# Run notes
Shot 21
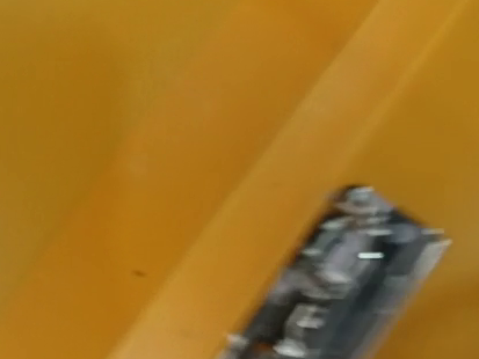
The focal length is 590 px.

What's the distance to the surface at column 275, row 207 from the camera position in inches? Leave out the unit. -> 6.5
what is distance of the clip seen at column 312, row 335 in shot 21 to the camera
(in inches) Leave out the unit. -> 6.0
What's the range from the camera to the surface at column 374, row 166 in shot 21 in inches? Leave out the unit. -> 6.3
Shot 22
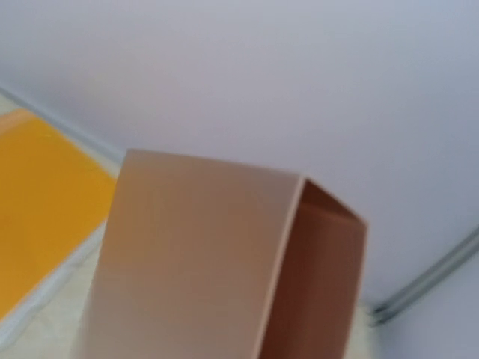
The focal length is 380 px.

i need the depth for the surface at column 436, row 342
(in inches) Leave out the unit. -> 22.9
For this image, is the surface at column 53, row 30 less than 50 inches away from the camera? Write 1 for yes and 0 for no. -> 1
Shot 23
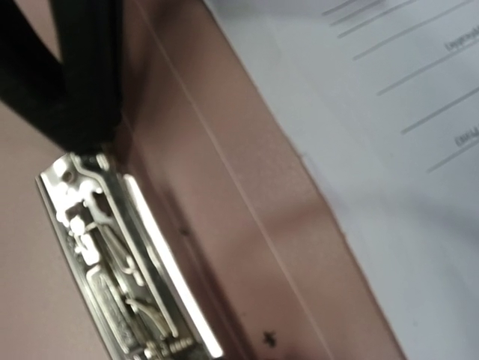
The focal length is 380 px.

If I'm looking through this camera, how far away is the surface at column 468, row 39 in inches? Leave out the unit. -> 4.1
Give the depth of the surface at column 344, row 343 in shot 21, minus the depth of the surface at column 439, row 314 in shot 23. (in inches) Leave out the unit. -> 2.2
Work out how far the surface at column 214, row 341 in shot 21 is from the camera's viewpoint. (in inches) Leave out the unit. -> 6.3
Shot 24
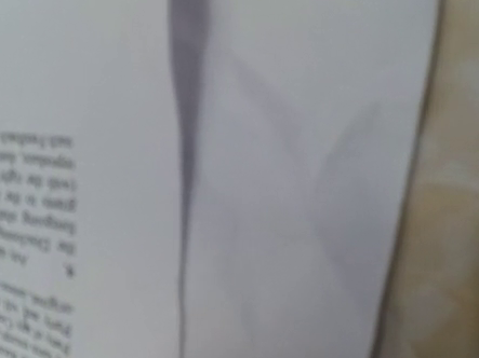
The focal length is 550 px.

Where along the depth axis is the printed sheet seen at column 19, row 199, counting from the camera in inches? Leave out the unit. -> 4.5
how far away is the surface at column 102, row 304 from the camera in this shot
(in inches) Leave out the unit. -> 4.2
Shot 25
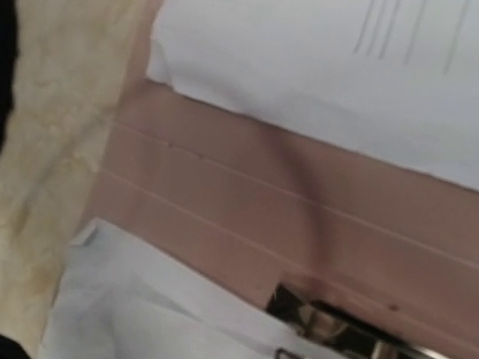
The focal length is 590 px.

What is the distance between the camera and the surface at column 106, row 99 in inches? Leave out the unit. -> 10.2
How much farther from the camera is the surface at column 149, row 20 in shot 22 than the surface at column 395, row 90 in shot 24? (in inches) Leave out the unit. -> 17.0
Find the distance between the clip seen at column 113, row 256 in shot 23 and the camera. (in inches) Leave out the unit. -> 4.1
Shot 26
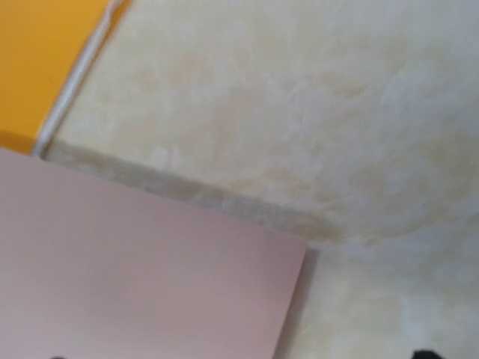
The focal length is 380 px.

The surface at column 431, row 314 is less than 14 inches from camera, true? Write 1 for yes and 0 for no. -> 1
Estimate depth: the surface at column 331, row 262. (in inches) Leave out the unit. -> 7.8
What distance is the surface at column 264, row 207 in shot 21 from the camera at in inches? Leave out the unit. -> 6.5
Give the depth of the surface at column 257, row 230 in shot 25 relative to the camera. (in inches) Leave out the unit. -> 7.7
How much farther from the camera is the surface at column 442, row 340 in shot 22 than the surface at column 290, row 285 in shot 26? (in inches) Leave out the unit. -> 14.7
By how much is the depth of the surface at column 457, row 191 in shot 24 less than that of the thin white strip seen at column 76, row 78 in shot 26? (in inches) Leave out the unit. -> 7.5
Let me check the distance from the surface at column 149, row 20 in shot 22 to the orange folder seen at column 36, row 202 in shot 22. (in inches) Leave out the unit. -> 11.6
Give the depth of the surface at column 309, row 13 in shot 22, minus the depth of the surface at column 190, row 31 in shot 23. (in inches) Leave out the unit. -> 14.2
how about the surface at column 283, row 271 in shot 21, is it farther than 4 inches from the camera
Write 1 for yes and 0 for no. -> 1
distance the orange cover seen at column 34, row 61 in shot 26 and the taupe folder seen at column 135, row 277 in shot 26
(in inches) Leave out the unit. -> 7.8
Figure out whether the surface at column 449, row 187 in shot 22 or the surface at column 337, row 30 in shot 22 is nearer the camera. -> surface at column 337, row 30 in shot 22
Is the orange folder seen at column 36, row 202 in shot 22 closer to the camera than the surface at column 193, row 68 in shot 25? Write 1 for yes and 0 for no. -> 0
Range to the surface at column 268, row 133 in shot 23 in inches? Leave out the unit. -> 4.3
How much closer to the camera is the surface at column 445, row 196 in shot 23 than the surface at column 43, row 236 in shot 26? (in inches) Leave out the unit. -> 5.6
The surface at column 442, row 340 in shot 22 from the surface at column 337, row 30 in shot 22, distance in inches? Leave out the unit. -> 20.8
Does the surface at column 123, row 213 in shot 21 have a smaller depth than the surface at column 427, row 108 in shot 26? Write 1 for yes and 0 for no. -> 1
